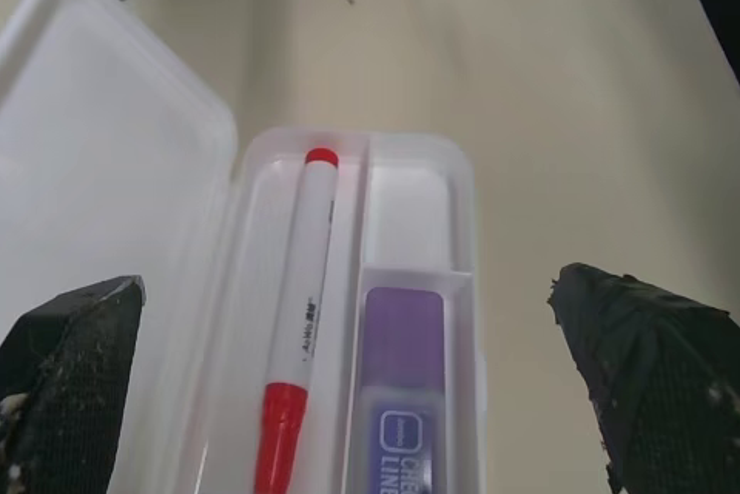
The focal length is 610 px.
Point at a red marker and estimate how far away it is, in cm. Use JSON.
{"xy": [295, 332], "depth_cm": 19.6}
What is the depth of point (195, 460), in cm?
18.1
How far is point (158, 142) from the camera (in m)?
0.207
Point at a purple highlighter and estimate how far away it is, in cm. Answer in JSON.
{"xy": [403, 445], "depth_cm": 17.0}
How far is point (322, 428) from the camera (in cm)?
18.4
